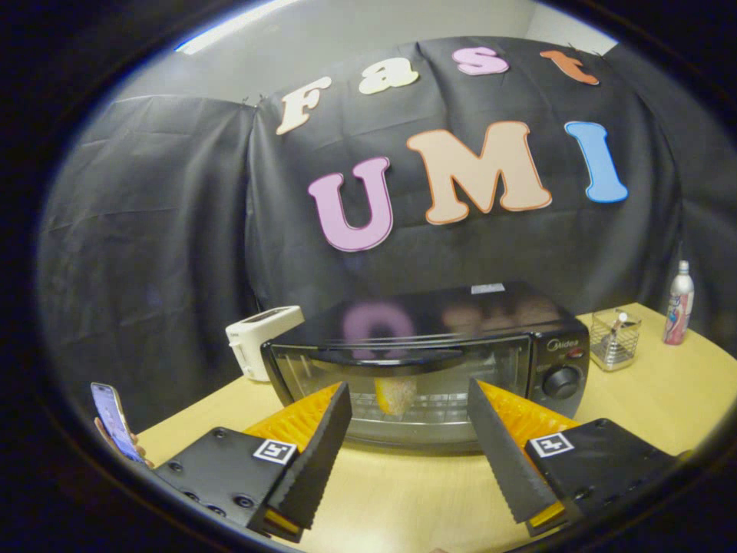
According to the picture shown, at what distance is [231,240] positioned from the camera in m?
0.876

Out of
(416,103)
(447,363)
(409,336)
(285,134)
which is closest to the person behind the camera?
(447,363)

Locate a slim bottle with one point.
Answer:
(679, 304)

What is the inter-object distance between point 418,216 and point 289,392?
1.964ft

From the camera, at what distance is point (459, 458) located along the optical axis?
221 mm

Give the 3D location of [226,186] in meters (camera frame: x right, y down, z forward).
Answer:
(-0.606, -0.423, 0.855)

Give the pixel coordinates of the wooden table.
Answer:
(650, 399)

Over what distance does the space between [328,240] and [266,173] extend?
47.1 centimetres

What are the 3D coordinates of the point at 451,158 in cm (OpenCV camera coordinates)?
(21.5, -38.4, 60.6)

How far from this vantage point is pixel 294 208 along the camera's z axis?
0.876 meters

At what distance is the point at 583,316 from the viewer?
0.511 m

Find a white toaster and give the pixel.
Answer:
(259, 338)

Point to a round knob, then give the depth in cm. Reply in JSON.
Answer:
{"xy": [563, 381], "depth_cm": 14.5}

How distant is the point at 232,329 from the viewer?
0.540 metres

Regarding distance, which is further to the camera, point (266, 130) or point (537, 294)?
point (266, 130)

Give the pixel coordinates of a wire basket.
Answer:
[616, 339]

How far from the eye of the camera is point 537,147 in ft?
1.624

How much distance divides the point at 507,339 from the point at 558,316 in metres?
0.063

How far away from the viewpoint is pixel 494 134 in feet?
1.765

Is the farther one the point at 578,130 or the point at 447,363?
the point at 578,130

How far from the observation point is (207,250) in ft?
2.575

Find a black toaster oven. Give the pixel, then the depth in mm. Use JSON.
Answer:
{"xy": [443, 353], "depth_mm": 190}

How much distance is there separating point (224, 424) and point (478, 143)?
1.007 m
